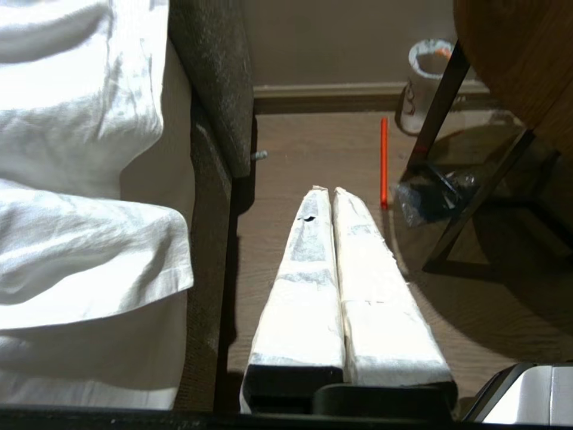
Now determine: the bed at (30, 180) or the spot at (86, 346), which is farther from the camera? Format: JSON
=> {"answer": "spot at (86, 346)"}
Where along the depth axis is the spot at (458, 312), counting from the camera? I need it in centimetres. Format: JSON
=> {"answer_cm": 69.8}
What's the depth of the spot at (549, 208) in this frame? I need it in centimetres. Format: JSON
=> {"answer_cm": 70.5}
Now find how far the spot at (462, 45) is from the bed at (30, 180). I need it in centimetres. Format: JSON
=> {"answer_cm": 37.9}
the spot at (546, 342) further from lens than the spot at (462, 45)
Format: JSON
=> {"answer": true}
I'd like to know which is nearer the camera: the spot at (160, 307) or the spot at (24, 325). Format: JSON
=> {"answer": "spot at (24, 325)"}
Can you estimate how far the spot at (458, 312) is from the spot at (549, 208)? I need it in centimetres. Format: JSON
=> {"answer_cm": 25.8}
